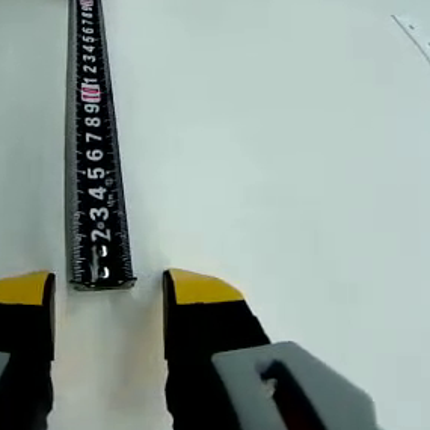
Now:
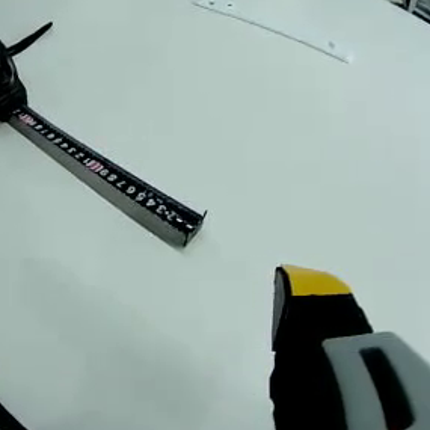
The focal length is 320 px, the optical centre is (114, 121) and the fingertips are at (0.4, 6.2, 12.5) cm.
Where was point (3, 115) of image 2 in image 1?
out of view
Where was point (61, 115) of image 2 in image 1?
[128, 19]
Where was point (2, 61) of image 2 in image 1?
out of view
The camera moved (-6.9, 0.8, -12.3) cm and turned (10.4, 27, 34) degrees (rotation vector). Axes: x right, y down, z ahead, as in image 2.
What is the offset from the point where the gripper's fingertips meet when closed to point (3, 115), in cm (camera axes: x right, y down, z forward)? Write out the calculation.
Match in image 1: out of view, so can't triangulate
Depth by eye ≈ 33.0 cm
Right of the camera ≈ -11.9 cm
Down from the camera ≈ -0.7 cm
From the fingertips = (right, down, depth) - fingertips = (-11.9, -0.7, 33.0) - (0.4, 6.2, 12.5) = (-12.3, -6.9, 20.5) cm
Between the fingers? no
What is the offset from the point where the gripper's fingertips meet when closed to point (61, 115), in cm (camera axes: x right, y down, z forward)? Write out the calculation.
Match in image 1: (128, 19)
Lens distortion: small
Without the rotation = (128, 19) rotated by (-10.4, -27, -34) degrees = (-71, 126)
Parallax in x = -71 - 61 = -132 px
Pixels from centre = -71 - 114 = -185 px
Depth = (focal length × move right - pixels from centre × move ahead) / parallax = (320 × (-6.9) - (-185) × (-12.3)) / (-132) = (-2208 - 2275.5) / (-132) = -4483.5 / (-132) = 34.0 cm
Right of the camera = (x - centre x) × depth / focal length = (61 - 114) × 34.0 / 320 = -5.6 cm
Down from the camera = (y - centre y) × depth / focal length = (115 - 121) × 34.0 / 320 = -0.6 cm
From the fingertips = (right, down, depth) - fingertips = (-5.6, -0.6, 34.0) - (0.4, 6.2, 12.5) = (-6.0, -6.8, 21.5) cm
Between the fingers? no
